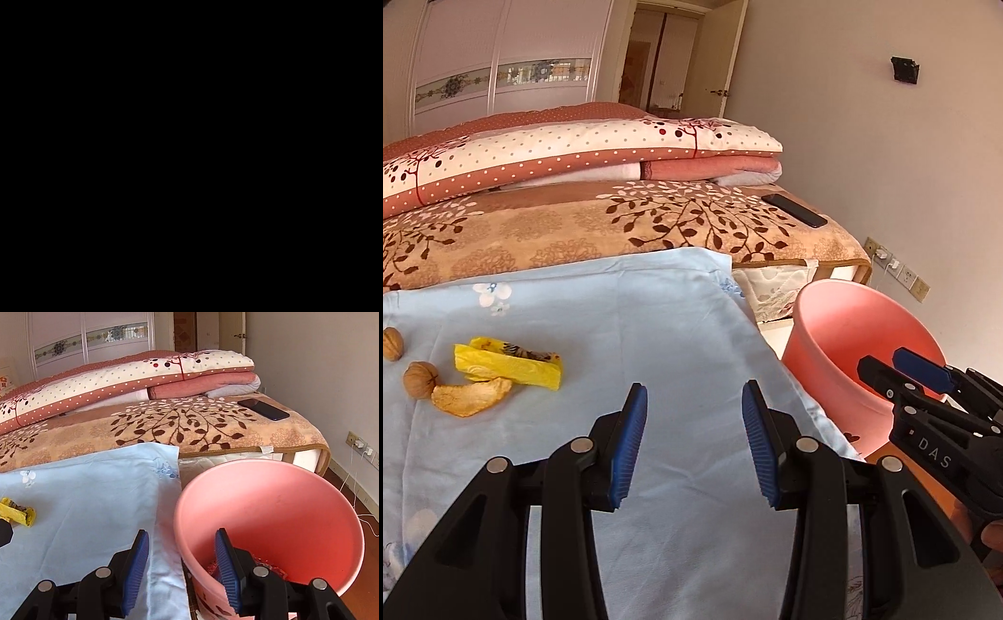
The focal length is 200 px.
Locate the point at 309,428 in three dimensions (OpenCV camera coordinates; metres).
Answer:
(0.318, -0.107, 0.468)

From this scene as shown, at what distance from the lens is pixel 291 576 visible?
0.950ft

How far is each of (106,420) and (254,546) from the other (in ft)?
1.52

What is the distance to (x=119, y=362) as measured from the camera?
1322 millimetres

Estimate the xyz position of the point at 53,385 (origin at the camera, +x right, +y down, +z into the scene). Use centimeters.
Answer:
(-46.7, -29.4, 54.7)

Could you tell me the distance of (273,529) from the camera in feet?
1.04

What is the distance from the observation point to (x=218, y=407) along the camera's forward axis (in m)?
0.55

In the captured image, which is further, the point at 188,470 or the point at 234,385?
the point at 234,385

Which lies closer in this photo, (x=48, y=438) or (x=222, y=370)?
(x=48, y=438)

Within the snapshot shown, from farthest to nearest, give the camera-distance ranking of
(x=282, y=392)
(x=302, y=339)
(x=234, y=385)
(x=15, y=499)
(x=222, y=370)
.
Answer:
(x=282, y=392)
(x=302, y=339)
(x=234, y=385)
(x=222, y=370)
(x=15, y=499)

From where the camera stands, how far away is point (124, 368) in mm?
548

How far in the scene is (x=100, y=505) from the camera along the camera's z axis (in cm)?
26.5

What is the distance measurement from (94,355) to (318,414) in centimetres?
255.0

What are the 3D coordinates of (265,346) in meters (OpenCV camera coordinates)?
(0.827, -1.314, 1.803)

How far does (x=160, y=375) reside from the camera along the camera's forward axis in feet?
1.86

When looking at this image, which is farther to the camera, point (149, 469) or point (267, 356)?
point (267, 356)

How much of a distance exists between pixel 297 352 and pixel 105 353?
2166 mm

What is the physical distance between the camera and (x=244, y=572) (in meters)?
0.08

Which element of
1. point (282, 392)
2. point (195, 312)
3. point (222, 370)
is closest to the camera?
point (222, 370)

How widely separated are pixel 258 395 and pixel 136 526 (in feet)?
2.10

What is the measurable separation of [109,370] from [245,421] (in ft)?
1.43

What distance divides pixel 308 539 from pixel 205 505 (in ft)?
0.57

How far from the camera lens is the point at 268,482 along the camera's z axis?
29.6 centimetres
